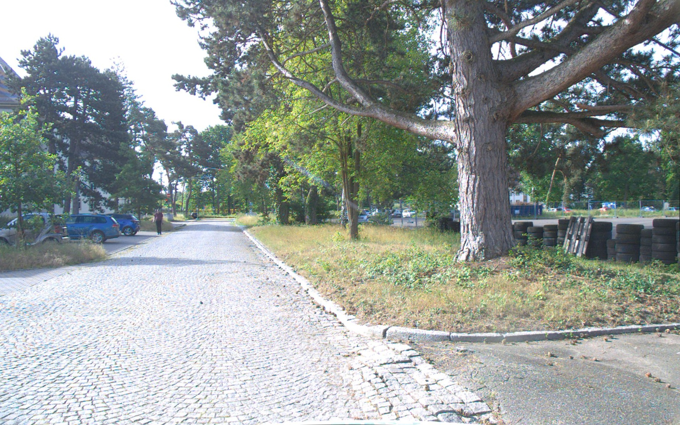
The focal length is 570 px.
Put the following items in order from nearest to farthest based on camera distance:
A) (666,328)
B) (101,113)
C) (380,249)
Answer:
(666,328)
(380,249)
(101,113)

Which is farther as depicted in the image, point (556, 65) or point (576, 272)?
point (556, 65)

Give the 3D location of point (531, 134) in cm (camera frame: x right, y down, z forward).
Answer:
(529, -201, 1622)

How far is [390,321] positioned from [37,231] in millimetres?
17959

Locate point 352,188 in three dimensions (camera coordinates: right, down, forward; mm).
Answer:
(304, -872, 25511)

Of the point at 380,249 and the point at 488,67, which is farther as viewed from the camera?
the point at 380,249

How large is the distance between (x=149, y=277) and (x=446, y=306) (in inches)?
341

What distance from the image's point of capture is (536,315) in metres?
7.12

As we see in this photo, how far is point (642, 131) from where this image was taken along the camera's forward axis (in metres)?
8.23

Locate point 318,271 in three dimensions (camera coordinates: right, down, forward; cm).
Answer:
(-61, 136, 1315)

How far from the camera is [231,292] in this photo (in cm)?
1107

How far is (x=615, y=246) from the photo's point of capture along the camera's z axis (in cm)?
1567

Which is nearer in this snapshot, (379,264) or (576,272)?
(576,272)

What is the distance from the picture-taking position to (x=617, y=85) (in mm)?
12420

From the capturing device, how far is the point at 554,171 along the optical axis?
55.1ft

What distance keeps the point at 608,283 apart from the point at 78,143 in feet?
193

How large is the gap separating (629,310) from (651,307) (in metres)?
0.37

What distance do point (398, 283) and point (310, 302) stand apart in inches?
65.0

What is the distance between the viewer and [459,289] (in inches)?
329

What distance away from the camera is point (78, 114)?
54.4 metres

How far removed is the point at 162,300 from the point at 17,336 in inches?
118

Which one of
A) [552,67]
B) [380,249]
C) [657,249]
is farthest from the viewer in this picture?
[380,249]

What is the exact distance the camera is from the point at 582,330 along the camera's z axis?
6713 millimetres
